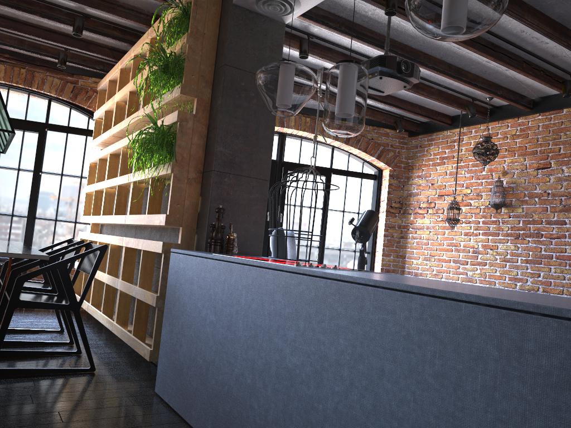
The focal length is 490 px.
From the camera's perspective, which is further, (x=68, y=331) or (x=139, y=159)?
(x=68, y=331)

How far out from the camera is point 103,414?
8.02 ft

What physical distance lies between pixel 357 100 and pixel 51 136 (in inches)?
1665

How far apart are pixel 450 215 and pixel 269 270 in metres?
4.07

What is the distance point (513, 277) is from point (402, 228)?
1704 mm

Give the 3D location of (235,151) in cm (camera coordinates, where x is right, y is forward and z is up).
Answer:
(-32, 312, 41)

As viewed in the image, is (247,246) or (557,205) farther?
(557,205)

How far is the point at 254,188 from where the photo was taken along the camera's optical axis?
320 cm

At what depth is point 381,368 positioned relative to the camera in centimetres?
137

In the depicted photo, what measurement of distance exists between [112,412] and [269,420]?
3.54 feet

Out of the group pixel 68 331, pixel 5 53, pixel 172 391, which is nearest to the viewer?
pixel 172 391

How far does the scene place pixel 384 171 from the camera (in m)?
6.74

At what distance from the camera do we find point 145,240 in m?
3.33

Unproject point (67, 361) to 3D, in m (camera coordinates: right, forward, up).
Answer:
(-1.48, 3.36, -0.98)

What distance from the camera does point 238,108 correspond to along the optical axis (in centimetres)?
314

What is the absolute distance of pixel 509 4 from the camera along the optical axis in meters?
3.25

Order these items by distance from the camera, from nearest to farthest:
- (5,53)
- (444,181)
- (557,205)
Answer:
(557,205) < (5,53) < (444,181)

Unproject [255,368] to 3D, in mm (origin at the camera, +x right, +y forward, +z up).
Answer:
(-117, 1935, -591)

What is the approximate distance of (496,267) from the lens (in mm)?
5350

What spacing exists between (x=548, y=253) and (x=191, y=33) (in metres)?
3.95

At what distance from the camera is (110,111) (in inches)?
201

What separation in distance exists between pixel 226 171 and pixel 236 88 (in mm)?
534
